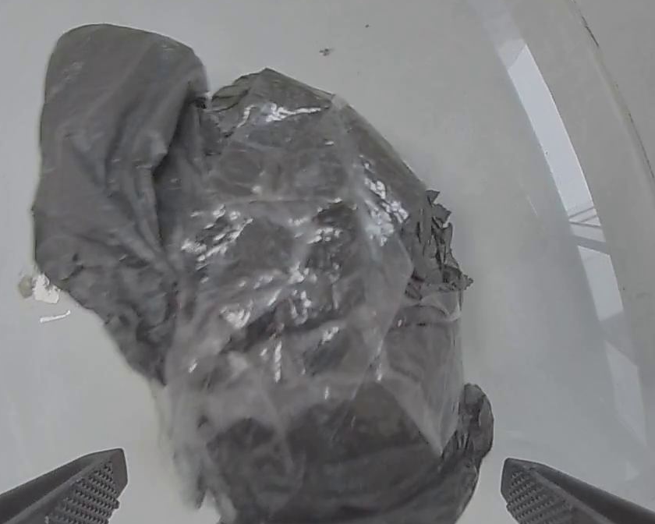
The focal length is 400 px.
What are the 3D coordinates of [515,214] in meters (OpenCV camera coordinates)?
(0.061, -0.016, 0.124)

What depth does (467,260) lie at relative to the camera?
0.129m

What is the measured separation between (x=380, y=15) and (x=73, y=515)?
0.165m

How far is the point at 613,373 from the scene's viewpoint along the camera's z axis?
122mm

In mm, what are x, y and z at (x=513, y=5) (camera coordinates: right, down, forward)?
(64, -87, 116)

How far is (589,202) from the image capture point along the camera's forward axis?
0.119 metres

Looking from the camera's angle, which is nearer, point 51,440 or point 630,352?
point 630,352

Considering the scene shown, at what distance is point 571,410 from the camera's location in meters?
0.126

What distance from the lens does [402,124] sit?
5.01 inches

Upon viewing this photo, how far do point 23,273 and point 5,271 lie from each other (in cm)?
1.6

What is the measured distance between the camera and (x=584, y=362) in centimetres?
12.4

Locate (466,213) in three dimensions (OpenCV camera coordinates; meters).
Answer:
(0.045, -0.016, 0.127)

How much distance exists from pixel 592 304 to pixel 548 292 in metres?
0.017

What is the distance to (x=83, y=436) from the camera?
17.0 cm

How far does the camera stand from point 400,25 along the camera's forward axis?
0.406 ft

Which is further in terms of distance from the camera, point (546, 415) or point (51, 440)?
point (51, 440)

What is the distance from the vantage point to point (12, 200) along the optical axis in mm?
165

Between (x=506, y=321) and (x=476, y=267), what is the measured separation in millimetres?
21

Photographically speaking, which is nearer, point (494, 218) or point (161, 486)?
point (494, 218)

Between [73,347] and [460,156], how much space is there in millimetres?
182

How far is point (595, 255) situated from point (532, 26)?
80mm
